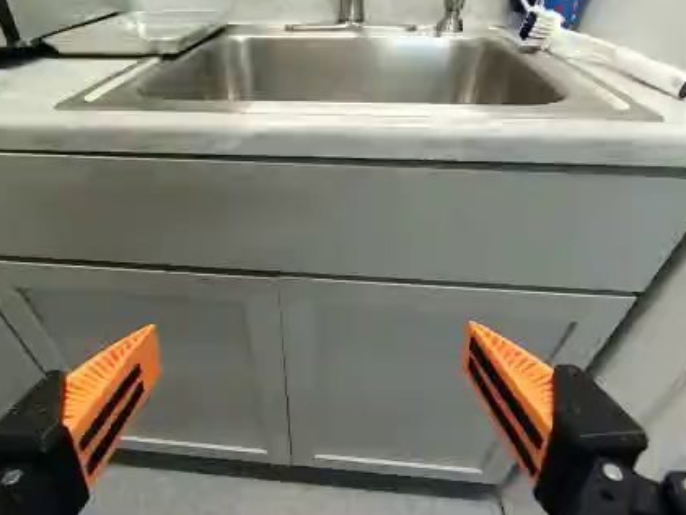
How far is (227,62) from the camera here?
72.5 cm

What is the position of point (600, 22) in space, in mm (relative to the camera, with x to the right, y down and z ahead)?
(417, -384, 659)

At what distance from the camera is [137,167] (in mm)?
400

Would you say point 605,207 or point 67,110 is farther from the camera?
point 605,207

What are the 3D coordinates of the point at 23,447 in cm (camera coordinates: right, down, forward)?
(-8.6, 5.1, 9.7)

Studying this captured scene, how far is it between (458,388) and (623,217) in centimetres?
34.5

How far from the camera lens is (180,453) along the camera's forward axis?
82.7 centimetres

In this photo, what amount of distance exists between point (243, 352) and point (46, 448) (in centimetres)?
51.7

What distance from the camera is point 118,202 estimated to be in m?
0.429

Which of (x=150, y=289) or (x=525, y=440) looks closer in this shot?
(x=525, y=440)

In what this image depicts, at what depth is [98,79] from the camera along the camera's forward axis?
47.1cm

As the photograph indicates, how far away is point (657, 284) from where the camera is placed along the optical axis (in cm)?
50.9

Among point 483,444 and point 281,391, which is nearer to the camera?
point 281,391

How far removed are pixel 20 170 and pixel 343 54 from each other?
584mm

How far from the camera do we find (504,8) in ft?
2.694

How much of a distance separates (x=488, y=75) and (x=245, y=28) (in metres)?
0.472

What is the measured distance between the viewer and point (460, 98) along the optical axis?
30.17 inches
